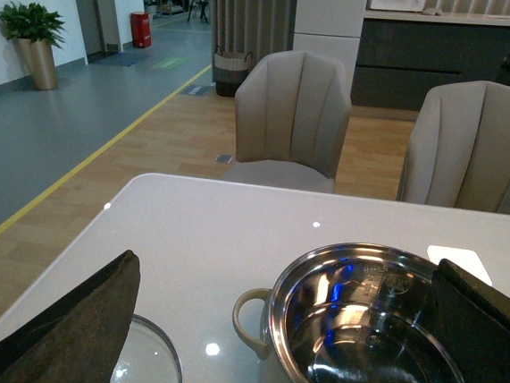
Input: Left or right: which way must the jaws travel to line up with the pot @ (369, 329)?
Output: Right.
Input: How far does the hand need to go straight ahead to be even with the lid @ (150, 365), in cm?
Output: About 19.6 cm.
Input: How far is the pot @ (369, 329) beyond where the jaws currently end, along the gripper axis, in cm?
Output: About 21.3 cm.
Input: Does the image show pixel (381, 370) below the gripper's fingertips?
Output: Yes.
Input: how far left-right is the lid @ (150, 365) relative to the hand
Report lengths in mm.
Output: Left: 134 mm.
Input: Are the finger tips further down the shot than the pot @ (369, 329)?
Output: No.
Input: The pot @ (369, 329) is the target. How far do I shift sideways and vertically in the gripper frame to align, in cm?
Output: Right: 13.5 cm; down: 29.3 cm.
